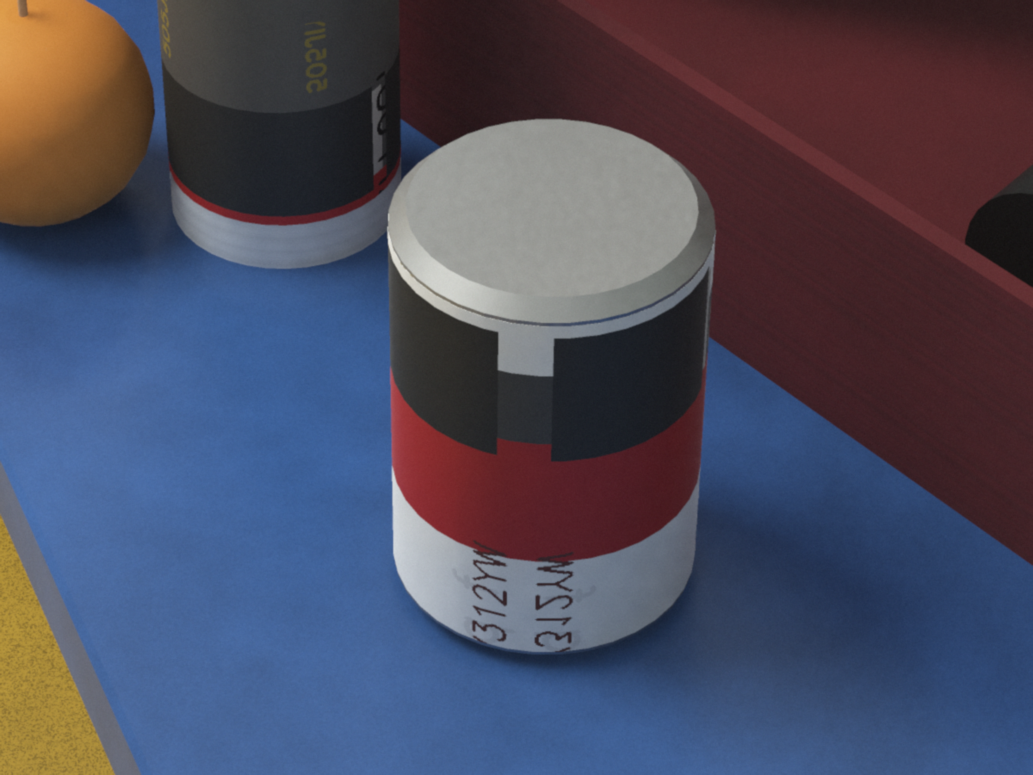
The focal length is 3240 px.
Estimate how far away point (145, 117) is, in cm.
88.4
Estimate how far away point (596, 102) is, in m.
0.862
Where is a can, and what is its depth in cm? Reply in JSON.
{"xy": [547, 382], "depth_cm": 71.6}
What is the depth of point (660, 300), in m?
0.712
